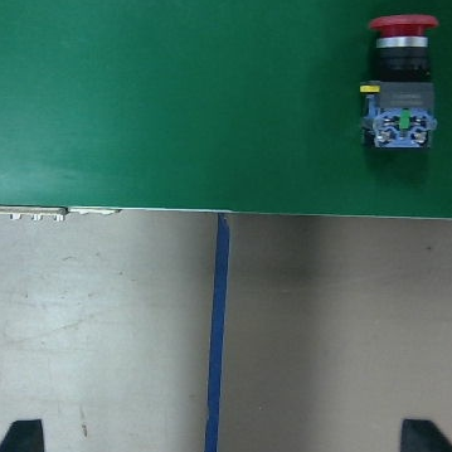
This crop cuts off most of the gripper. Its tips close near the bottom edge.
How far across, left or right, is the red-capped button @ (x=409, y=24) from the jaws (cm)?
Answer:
Right 12.2cm.
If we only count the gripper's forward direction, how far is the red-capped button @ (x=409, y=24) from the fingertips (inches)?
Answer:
8.2in.
